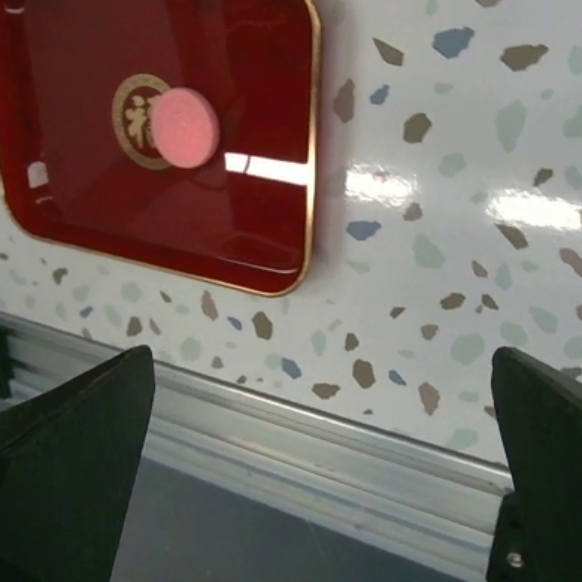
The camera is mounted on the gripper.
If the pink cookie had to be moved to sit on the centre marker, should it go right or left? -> Right
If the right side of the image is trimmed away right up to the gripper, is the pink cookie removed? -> No
